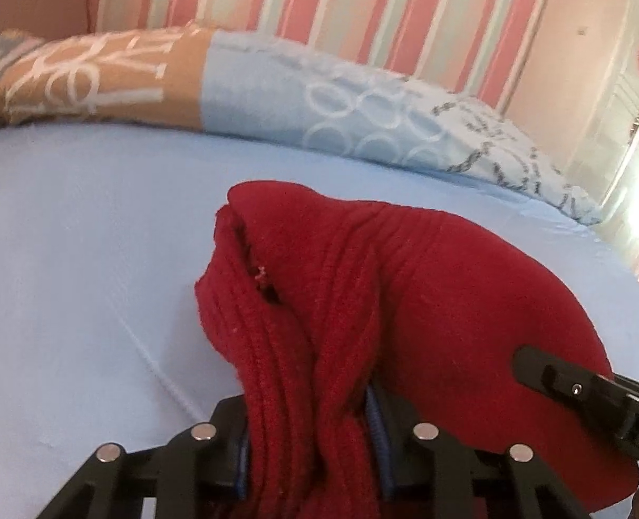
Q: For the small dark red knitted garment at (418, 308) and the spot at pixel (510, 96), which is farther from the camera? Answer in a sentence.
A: It would be the spot at pixel (510, 96).
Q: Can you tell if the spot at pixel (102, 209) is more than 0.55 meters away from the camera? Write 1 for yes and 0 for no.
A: 0
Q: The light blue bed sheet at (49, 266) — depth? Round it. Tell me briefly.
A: Close to 0.24 meters.
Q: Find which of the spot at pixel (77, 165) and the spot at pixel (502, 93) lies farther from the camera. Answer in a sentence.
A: The spot at pixel (502, 93) is further.
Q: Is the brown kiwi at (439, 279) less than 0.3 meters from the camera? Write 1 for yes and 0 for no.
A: This image doesn't seem to have a brown kiwi in it.
